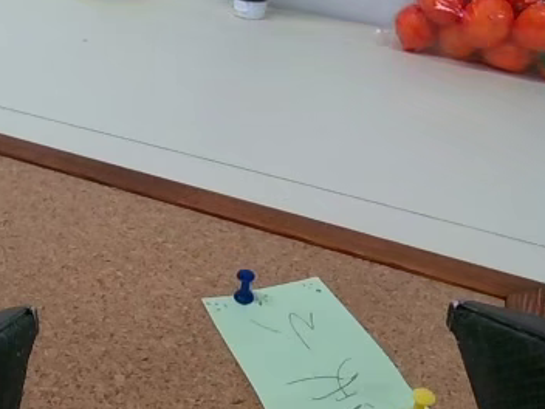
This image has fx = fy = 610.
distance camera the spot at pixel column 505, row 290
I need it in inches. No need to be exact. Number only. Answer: 10
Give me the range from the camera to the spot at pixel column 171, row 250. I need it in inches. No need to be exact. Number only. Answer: 10
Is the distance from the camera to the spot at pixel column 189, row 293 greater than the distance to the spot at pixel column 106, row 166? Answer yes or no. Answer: no
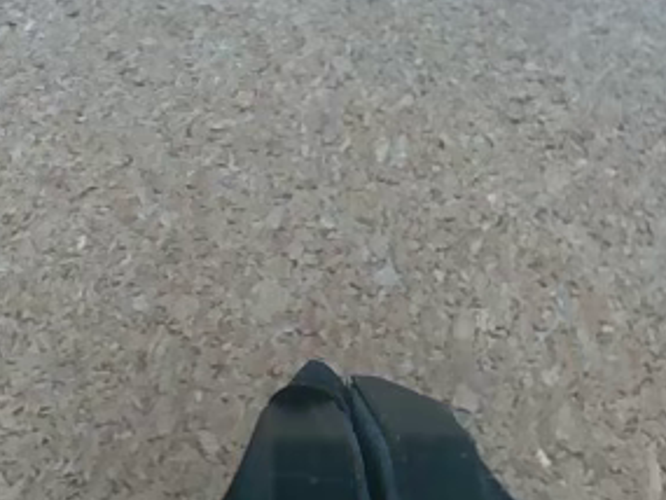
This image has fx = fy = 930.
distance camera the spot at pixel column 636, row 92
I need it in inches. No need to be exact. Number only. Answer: 6
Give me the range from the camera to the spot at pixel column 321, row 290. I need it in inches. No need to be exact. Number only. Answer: 5
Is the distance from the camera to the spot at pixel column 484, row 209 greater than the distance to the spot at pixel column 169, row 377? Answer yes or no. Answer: yes
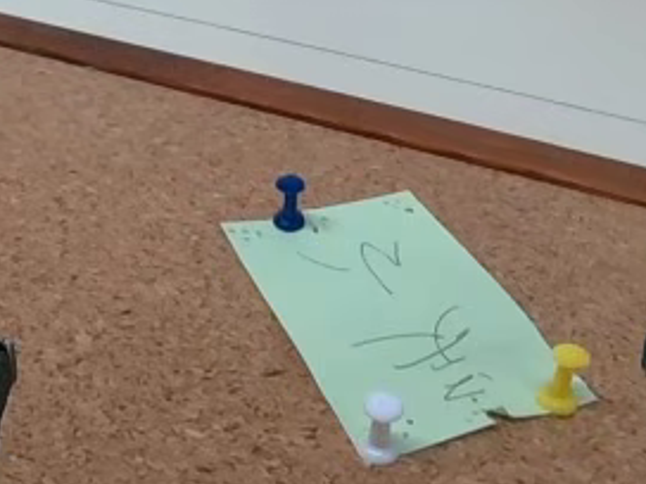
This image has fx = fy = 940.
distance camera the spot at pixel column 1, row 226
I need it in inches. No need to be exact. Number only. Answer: 8
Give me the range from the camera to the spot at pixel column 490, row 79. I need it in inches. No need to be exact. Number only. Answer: 13
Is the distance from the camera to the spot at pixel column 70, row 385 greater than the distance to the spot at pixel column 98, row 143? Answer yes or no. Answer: no
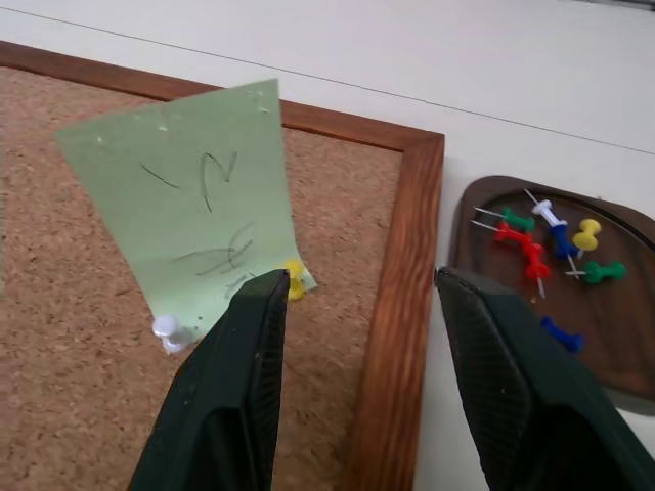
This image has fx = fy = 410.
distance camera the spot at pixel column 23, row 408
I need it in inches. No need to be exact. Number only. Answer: 4
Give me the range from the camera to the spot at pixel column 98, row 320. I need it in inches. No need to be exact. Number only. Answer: 5
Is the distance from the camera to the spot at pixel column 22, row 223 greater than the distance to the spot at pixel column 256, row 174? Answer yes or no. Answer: yes
